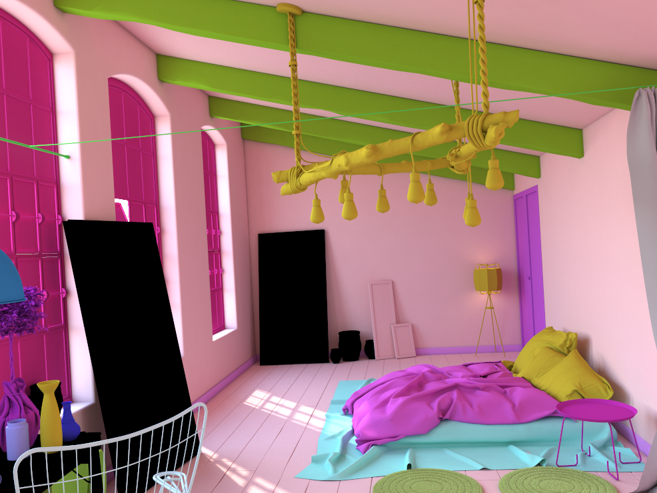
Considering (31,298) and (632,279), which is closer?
(31,298)

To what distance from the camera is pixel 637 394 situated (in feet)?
16.4

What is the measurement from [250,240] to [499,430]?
6.00 metres

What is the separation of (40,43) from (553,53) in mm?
3929

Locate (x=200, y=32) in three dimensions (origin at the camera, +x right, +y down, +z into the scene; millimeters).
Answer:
(-976, -1625, 4513)

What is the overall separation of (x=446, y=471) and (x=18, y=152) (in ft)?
13.4

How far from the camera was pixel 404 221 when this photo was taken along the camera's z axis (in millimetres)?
9933

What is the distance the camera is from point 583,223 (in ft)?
20.3

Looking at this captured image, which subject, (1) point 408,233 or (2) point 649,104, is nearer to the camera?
(2) point 649,104

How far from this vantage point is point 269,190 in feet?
33.5

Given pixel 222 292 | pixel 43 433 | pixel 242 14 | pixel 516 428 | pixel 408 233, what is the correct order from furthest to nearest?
pixel 408 233 > pixel 222 292 > pixel 516 428 > pixel 242 14 > pixel 43 433

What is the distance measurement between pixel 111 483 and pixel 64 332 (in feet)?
4.36

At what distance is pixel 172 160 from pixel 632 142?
4870 millimetres

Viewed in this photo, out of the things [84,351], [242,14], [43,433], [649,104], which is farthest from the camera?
[84,351]

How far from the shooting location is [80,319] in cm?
487

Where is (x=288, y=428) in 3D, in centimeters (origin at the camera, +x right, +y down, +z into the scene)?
(-42, 191, 620)

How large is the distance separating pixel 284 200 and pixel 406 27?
20.0 ft

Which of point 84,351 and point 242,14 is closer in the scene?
point 242,14

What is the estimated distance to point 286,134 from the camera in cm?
1002

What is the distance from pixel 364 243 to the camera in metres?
10.0

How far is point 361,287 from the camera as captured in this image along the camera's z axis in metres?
10.0

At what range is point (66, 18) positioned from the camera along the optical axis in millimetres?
4770

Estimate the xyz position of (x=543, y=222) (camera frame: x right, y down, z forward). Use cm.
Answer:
(287, -32, 787)
